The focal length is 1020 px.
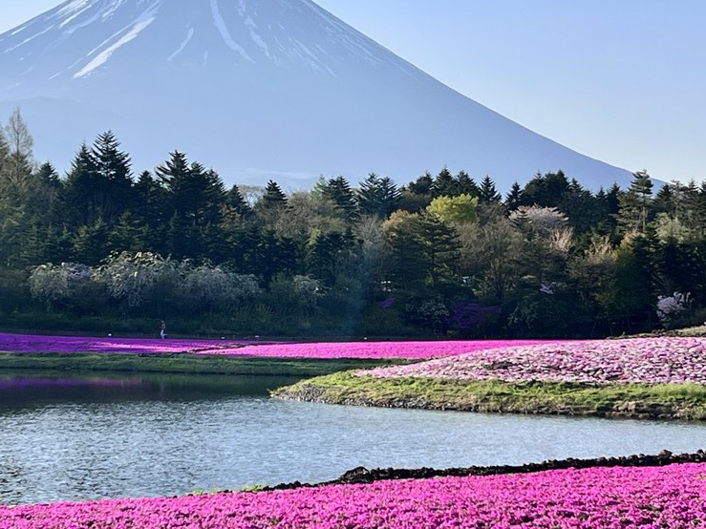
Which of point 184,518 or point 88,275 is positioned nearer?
point 184,518

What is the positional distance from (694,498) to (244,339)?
44175mm

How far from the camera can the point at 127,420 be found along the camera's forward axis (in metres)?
27.8

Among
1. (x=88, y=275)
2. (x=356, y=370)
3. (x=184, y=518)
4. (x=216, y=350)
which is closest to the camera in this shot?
(x=184, y=518)

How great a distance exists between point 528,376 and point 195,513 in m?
21.6

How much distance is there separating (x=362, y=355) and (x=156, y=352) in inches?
395

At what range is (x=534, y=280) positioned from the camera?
220ft

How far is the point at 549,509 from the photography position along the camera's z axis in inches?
523

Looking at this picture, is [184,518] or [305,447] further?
[305,447]

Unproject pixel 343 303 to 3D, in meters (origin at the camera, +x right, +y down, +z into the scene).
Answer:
(-0.64, 2.54, 67.17)

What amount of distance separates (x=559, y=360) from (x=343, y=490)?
823 inches

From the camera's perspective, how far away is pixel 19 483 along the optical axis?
18904 mm

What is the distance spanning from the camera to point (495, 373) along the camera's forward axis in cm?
3489

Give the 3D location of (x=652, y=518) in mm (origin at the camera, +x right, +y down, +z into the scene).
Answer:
(3673, 3132, 12812)

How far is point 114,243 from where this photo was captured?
68.8 m

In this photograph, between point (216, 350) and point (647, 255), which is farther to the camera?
point (647, 255)

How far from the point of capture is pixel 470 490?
15.1m

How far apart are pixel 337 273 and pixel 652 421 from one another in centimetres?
4284

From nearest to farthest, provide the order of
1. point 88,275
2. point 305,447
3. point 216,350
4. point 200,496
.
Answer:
point 200,496 → point 305,447 → point 216,350 → point 88,275

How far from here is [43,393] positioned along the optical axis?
34.8 metres

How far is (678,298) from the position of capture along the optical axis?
6736 centimetres

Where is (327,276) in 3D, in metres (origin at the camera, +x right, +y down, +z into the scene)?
(-1.79, 0.82, 70.09)

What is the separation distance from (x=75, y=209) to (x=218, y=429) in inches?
2210
